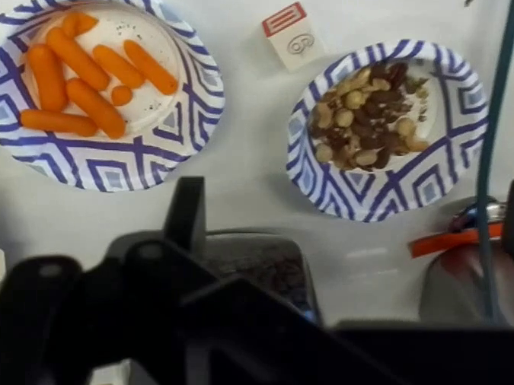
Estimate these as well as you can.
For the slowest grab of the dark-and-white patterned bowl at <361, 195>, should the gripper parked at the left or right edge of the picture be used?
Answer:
left
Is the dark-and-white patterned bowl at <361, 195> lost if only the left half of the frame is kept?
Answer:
yes
